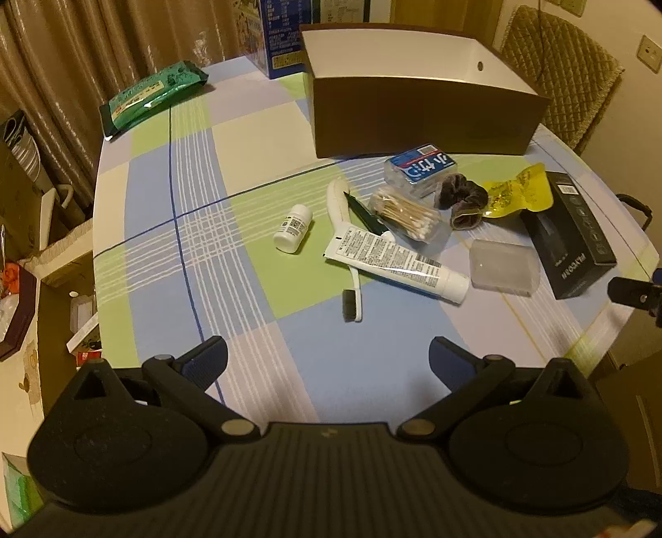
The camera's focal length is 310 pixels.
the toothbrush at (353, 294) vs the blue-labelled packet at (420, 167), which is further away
the blue-labelled packet

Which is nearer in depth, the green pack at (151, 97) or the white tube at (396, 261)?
the white tube

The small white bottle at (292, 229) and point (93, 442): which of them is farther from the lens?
the small white bottle at (292, 229)

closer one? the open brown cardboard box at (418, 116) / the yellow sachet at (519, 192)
the yellow sachet

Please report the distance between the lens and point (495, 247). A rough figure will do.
0.30 m

